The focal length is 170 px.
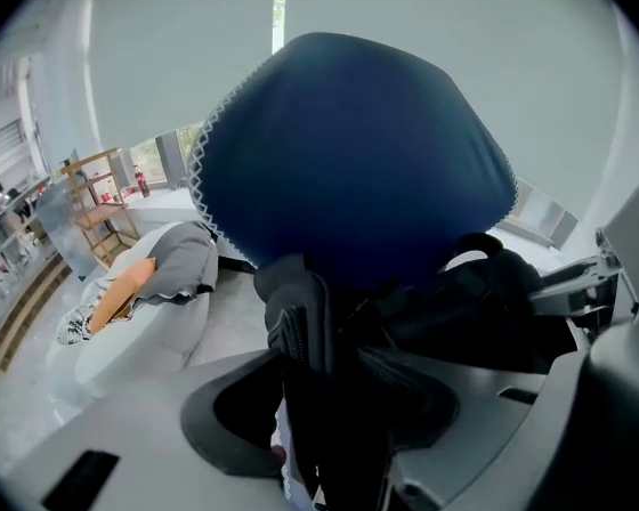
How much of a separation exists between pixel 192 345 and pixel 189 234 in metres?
0.40

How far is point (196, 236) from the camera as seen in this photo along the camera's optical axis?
20.44 inches

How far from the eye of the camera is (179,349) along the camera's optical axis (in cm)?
41.0

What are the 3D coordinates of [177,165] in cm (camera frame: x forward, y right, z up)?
(85.1, -90.2, 58.6)

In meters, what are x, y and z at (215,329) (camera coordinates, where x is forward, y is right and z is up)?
(0.653, -0.463, -0.322)

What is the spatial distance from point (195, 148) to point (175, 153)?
1198 millimetres

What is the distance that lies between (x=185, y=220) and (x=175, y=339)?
57.9 centimetres

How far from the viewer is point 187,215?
0.68 m

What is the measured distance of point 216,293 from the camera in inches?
30.79

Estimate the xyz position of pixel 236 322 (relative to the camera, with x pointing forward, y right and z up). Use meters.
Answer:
(0.694, -0.371, -0.297)

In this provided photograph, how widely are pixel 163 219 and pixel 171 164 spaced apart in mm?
394

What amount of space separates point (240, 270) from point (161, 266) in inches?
20.18

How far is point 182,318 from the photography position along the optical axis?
1.188 ft

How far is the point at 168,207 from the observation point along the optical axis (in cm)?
70.2

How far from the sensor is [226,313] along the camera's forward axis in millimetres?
717

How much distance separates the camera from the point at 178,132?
0.67 metres

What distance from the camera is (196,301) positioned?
0.42 m
